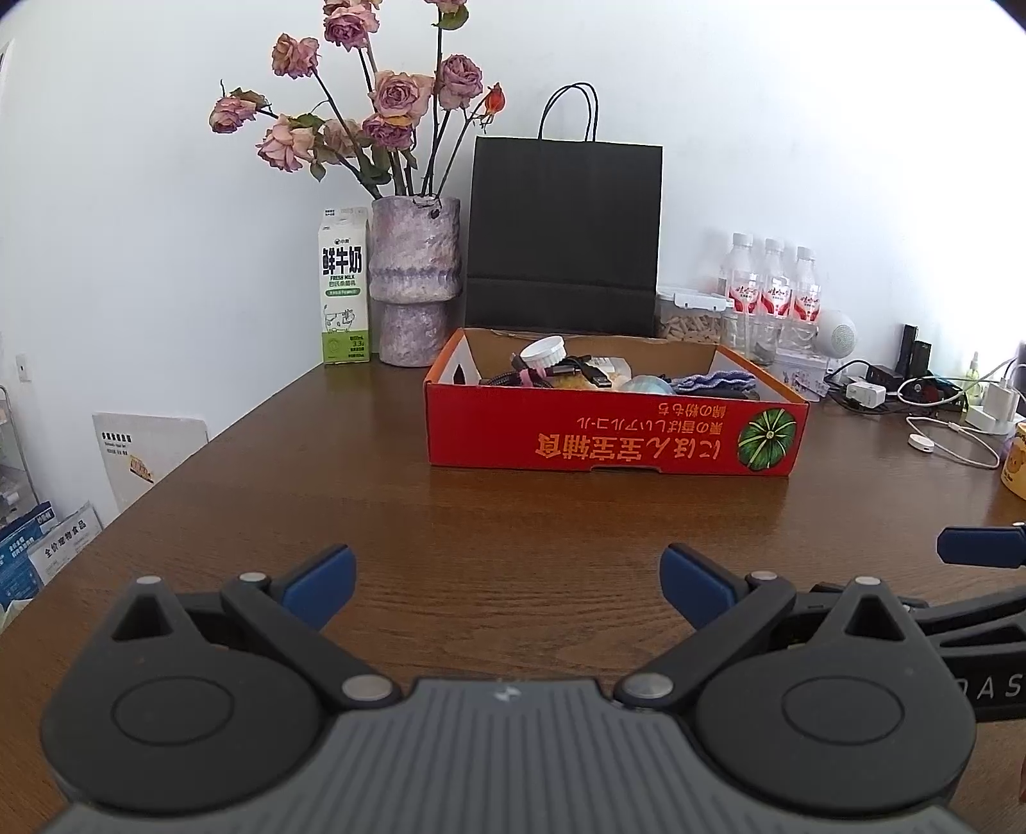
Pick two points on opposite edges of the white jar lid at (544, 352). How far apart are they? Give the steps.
Real size ≈ 3.9 cm
Edge pixels: (524, 361), (564, 345)
Apparent size = √((564 − 524)² + (361 − 345)²) = 43 px
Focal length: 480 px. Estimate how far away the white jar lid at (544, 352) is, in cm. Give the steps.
Distance from the camera = focal length × real size ÷ apparent size = 480 × 3.9 ÷ 43 = 43.5 cm
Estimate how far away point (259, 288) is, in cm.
73.7
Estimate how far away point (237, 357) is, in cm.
78.7
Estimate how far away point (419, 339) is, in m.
0.649
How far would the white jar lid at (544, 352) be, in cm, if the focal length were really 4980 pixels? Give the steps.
Distance from the camera = focal length × real size ÷ apparent size = 4980 × 3.9 ÷ 43 = 451.7 cm
